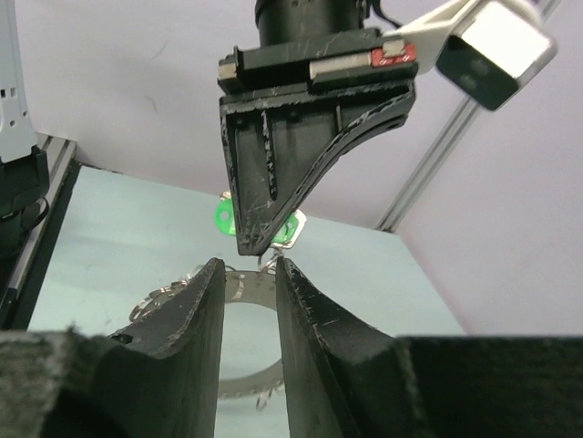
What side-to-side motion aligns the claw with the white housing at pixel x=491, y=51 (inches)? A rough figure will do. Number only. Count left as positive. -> -4
